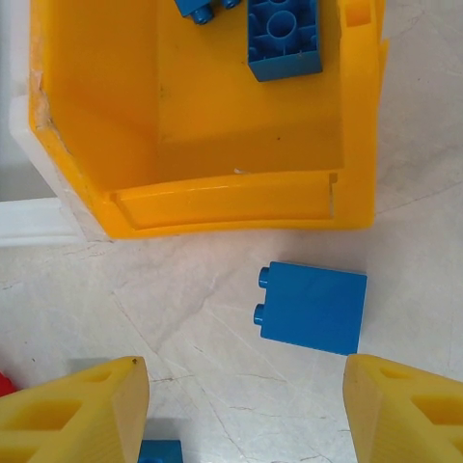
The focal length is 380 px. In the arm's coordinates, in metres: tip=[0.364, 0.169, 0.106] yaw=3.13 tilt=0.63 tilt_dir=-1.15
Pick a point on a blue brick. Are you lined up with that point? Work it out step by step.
Blue brick: at (313, 308)
Going straight down, the gripper lands at: (290, 336)
Error right in the picture ~ 0.009 m
Error up in the picture ~ 0.011 m
Picture right, in the arm's axes = (cos(yaw), sin(yaw)) = (cos(3.13), sin(3.13)) = (-1.000, 0.012)
Picture up, in the arm's axes = (-sin(yaw), cos(yaw)) = (-0.012, -1.000)
Move = error right * picture right + error up * picture up = 0.009 * (-1.000, 0.012) + 0.011 * (-0.012, -1.000) = (-0.009, -0.011) m
New position = tip + move = (0.364, 0.169) + (-0.009, -0.011) = (0.355, 0.158) m
Length of the move = sqrt((-0.009)**2 + (-0.011)**2) = 0.014 m
Lined up (within 0.02 m)? 0.014 < 0.02, so yes
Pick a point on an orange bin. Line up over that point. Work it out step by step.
Orange bin: at (151, 113)
Going straight down, the gripper lands at: (290, 336)
Error right in the picture ~ -0.073 m
Error up in the picture ~ 0.109 m
Picture right, in the arm's axes = (cos(yaw), sin(yaw)) = (cos(3.13), sin(3.13)) = (-1.000, 0.012)
Picture up, in the arm's axes = (-sin(yaw), cos(yaw)) = (-0.012, -1.000)
Move = error right * picture right + error up * picture up = -0.073 * (-1.000, 0.012) + 0.109 * (-0.012, -1.000) = (0.072, -0.110) m
New position = tip + move = (0.364, 0.169) + (0.072, -0.110) = (0.436, 0.059) m
Length of the move = sqrt(0.072**2 + (-0.110)**2) = 0.131 m
Lined up before moving (within 0.02 m)? 0.131 >= 0.02, so no
